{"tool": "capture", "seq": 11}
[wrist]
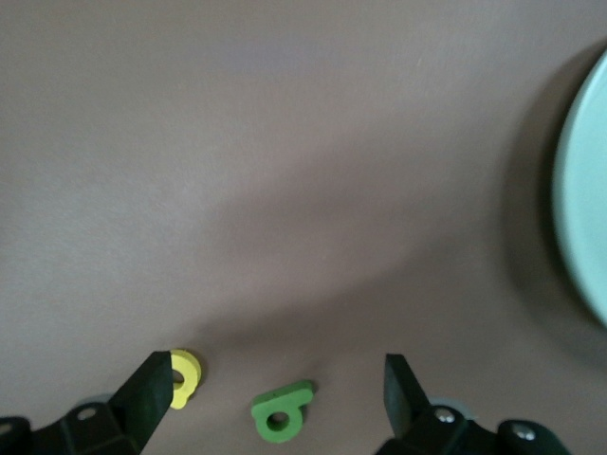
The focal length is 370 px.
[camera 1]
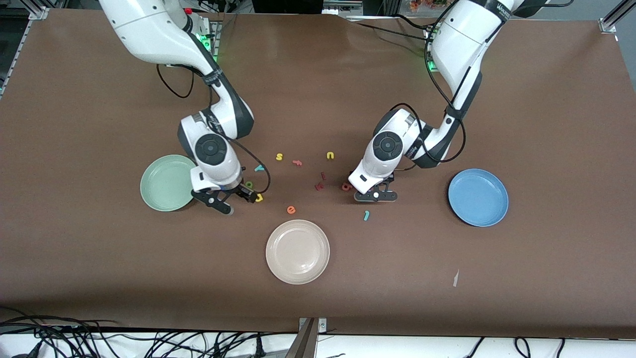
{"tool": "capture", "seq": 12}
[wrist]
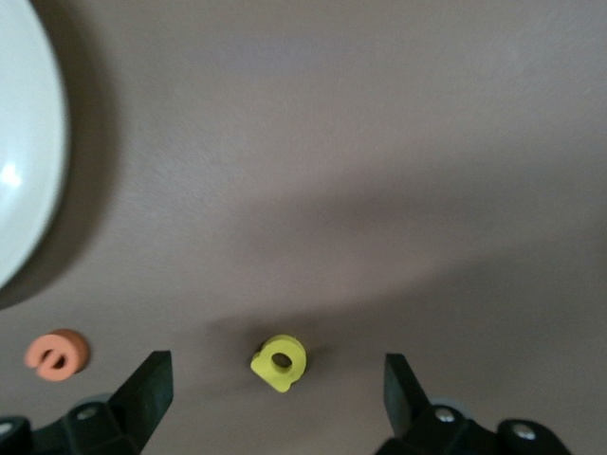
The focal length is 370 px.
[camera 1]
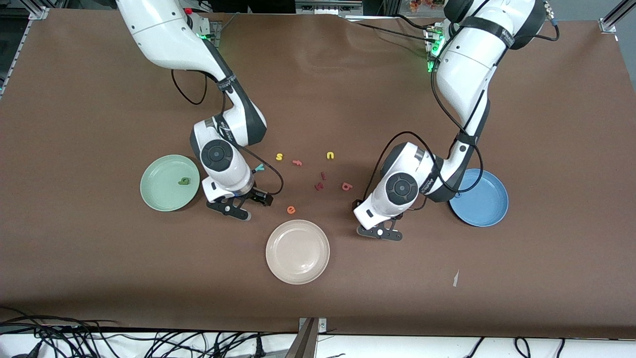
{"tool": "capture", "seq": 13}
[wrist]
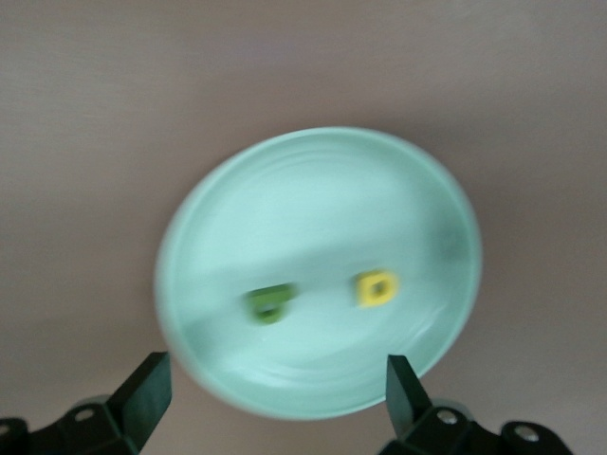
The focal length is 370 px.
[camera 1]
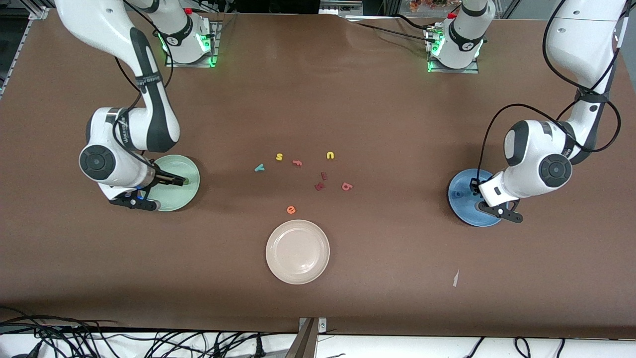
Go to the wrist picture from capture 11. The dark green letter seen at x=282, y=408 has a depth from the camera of 7.4 in.
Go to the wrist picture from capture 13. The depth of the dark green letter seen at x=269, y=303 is 9.7 in.
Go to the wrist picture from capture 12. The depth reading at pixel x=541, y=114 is 7.0 in.
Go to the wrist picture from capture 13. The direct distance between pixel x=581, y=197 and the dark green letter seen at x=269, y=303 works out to 9.3 in.
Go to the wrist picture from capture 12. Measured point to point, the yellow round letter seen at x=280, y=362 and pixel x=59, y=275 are 5.0 in apart.
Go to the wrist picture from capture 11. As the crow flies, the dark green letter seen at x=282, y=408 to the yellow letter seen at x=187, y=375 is 2.0 in.
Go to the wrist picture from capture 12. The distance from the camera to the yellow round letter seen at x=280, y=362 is 7.7 in.
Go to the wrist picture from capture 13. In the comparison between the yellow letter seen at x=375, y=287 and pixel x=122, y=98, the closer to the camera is pixel x=122, y=98.
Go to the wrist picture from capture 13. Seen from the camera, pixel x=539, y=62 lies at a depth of 9.0 in.
